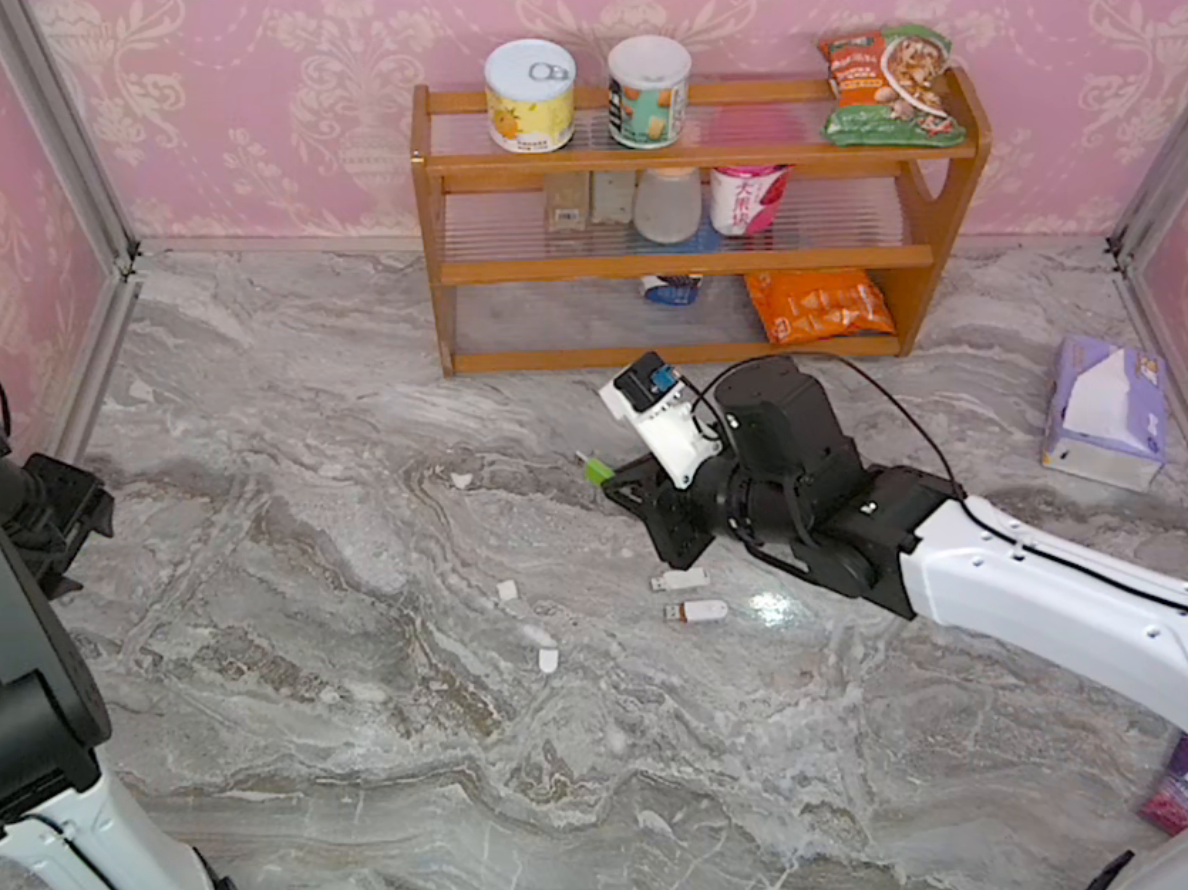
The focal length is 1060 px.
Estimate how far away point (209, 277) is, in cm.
120.1
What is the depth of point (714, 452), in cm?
75.8
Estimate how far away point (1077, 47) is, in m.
1.056
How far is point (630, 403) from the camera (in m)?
0.742
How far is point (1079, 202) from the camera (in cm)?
122.5
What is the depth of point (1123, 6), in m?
1.023
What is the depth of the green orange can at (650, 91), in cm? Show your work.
Opposite edges: (650, 33), (650, 149)
Real size ≈ 9.6 cm
Apparent size = 149 - 33 = 116 px
Distance from the camera = focal length * real size / apparent size = 1060 * 9.6 / 116 = 87.7 cm
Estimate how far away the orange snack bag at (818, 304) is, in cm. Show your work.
Opposite edges: (755, 309), (880, 300)
Real size ≈ 13.1 cm
Apparent size = sqrt((880 - 755)^2 + (309 - 300)^2) = 125 px
Distance from the camera = focal length * real size / apparent size = 1060 * 13.1 / 125 = 111.1 cm
